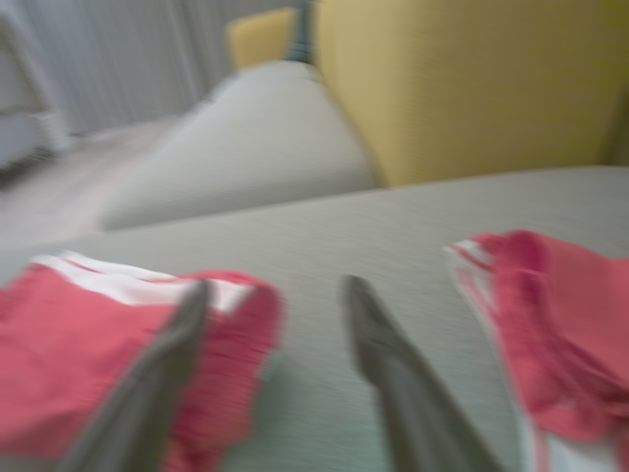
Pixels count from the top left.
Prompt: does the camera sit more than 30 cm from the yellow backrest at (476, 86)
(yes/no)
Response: yes

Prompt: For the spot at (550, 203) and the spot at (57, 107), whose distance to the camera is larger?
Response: spot at (57, 107)

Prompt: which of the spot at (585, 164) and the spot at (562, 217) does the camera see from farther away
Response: spot at (585, 164)

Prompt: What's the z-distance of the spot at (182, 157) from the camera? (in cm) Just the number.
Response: 68.3

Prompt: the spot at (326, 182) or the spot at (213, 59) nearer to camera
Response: spot at (326, 182)

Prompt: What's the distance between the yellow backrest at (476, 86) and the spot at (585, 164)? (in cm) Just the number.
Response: 22.5

